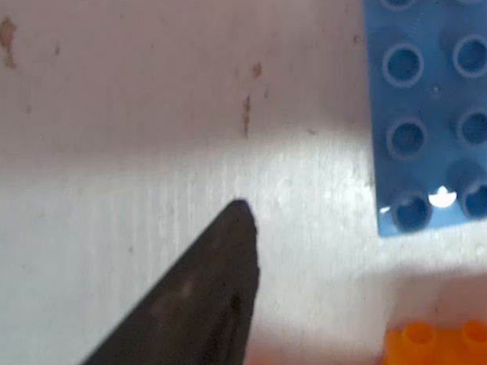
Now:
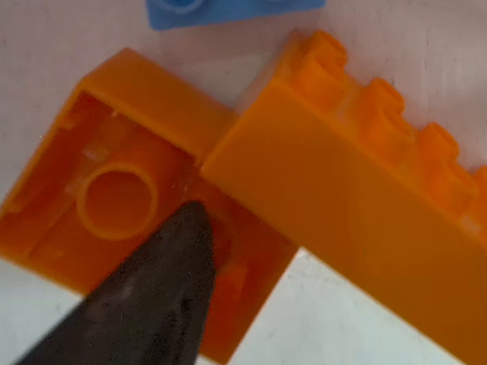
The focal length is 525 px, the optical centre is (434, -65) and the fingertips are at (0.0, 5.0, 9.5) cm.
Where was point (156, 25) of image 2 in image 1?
[383, 234]
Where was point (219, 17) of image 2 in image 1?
[434, 229]
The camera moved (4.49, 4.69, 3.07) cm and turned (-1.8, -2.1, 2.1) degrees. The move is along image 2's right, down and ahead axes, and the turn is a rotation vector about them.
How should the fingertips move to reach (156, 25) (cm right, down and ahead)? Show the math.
Same point in image 1: (383, 234)
Lens distortion: small
Without the rotation = (383, 234) rotated by (1.8, 2.1, -2.1) degrees = (414, 213)
Parallax in x = 414 - 156 = 258 px
Pixels from centre = 414 - 434 = -20 px
Depth = (focal length * move right - pixels from centre * move ahead) / parallax = (525 * 4.49 - (-20) * 3.07) / 258 = (2357.25 - (-61.4)) / 258 = 2418.65 / 258 = 9.4 cm
Right of the camera = (x - centre x) * depth / focal length = (156 - 434) * 9.4 / 525 = -5.0 cm
Down from the camera = (y - centre y) * depth / focal length = (25 - (-65)) * 9.4 / 525 = 1.6 cm
From the fingertips = (right, down, depth) - fingertips = (-5.0, 1.6, 9.4) - (0.0, 5.0, 9.5) = (-5.0, -3.4, -0.1) cm
Between the fingers? no
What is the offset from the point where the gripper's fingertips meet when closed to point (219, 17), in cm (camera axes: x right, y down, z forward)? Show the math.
Same point in image 1: (434, 229)
Lens distortion: small
Without the rotation = (434, 229) rotated by (1.8, 2.1, -2.1) degrees = (463, 207)
Parallax in x = 463 - 219 = 244 px
Pixels from centre = 463 - 434 = 29 px
Depth = (focal length * move right - pixels from centre * move ahead) / parallax = (525 * 4.49 - 29 * 3.07) / 244 = (2357.25 - 89.03) / 244 = 2268.22 / 244 = 9.3 cm
Right of the camera = (x - centre x) * depth / focal length = (219 - 434) * 9.3 / 525 = -3.8 cm
Down from the camera = (y - centre y) * depth / focal length = (17 - (-65)) * 9.3 / 525 = 1.5 cm
From the fingertips = (right, down, depth) - fingertips = (-3.8, 1.5, 9.3) - (0.0, 5.0, 9.5) = (-3.8, -3.5, -0.2) cm
Between the fingers? no
